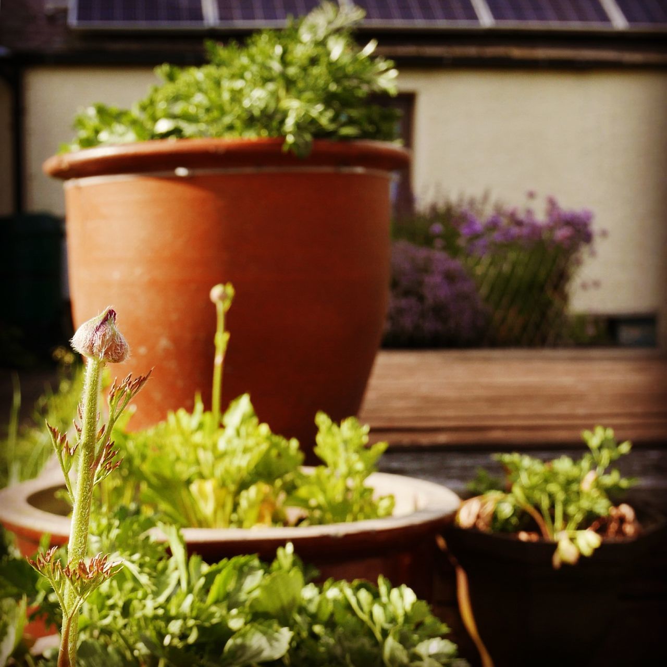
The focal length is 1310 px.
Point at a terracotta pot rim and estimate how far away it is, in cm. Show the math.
Location: (221, 156)
Endpoints: (45, 161), (408, 150)
Span in the image = √((408 − 45)² + (161 − 150)²) = 363 px
Real span ≈ 39.5 cm
Depth = focal length × real span ÷ span in the image = 1310 × 39.5 ÷ 363 = 142.5 cm
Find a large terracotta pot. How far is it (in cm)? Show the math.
Location: (249, 245)
Endpoints: (44, 168), (383, 317)
Span in the image = √((383 − 44)² + (317 − 168)²) = 370 px
Real span ≈ 40.5 cm
Depth = focal length × real span ÷ span in the image = 1310 × 40.5 ÷ 370 = 143.4 cm
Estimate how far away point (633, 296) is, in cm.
471.7
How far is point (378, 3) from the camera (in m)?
4.645
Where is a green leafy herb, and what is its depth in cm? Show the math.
Location: (244, 472)
Endpoints: (106, 480), (392, 500)
Span in the image = √((392 − 106)² + (500 − 480)²) = 287 px
Real span ≈ 26.3 cm
Depth = focal length × real span ÷ span in the image = 1310 × 26.3 ÷ 287 = 120.0 cm
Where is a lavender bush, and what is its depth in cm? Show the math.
Location: (504, 267)
Endpoints: (394, 237), (572, 279)
Span in the image = √((572 − 394)² + (279 − 237)²) = 183 px
Real span ≈ 57.8 cm
Depth = focal length × real span ÷ span in the image = 1310 × 57.8 ÷ 183 = 413.8 cm
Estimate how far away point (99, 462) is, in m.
0.762
